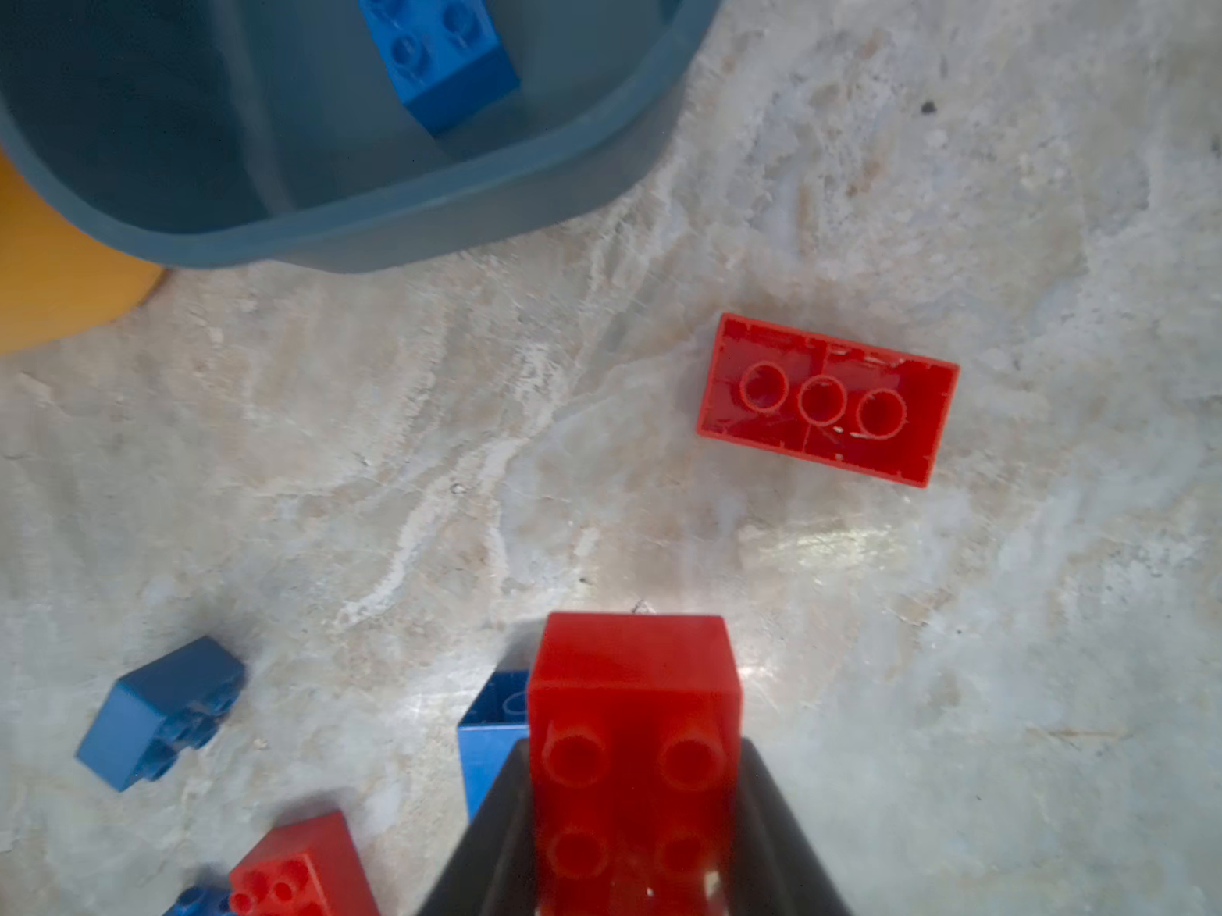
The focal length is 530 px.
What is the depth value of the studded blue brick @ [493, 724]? 0.154 metres.
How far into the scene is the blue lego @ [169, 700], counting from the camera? 0.168 metres.
